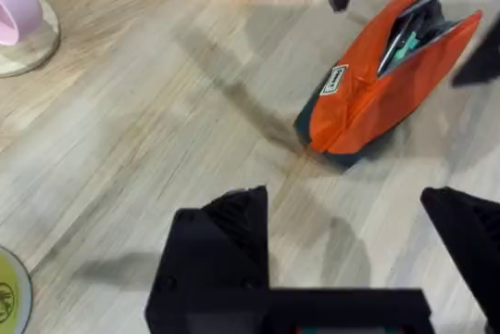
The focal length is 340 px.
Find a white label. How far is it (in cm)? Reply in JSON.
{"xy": [331, 87], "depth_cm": 33.4}
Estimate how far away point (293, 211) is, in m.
0.34
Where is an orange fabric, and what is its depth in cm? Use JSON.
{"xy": [359, 111], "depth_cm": 28.7}
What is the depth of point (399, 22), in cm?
31.4
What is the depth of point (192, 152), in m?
0.33
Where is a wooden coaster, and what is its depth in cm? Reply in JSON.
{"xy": [4, 60], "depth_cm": 31.6}
